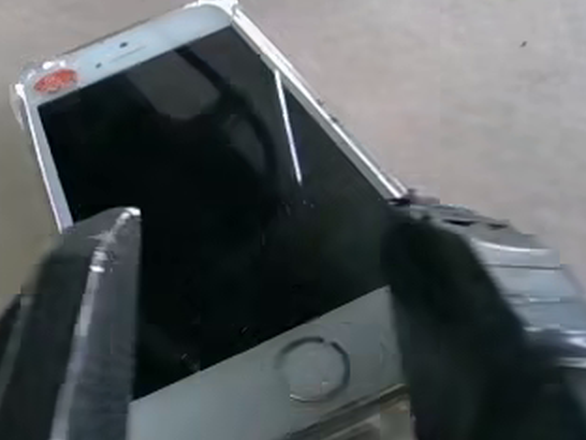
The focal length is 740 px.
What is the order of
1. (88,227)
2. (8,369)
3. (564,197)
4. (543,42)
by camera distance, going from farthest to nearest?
1. (543,42)
2. (564,197)
3. (88,227)
4. (8,369)

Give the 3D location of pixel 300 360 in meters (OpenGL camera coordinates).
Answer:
(0.001, -0.019, -0.104)

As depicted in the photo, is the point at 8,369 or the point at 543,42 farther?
the point at 543,42

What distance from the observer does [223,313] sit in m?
0.113

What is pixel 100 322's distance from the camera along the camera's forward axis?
0.234 feet

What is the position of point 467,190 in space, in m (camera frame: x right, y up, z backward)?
(0.031, 0.006, -0.141)

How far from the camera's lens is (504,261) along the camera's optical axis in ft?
0.252

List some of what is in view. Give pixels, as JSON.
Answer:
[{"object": "black screen", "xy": [212, 220]}]

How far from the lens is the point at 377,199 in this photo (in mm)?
119

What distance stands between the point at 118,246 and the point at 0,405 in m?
0.026

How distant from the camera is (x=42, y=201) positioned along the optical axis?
16.2cm

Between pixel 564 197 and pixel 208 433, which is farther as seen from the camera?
pixel 564 197

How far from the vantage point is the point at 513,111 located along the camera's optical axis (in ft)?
0.503

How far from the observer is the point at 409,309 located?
0.091 m

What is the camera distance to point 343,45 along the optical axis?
0.180m

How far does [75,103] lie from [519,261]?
0.351 feet
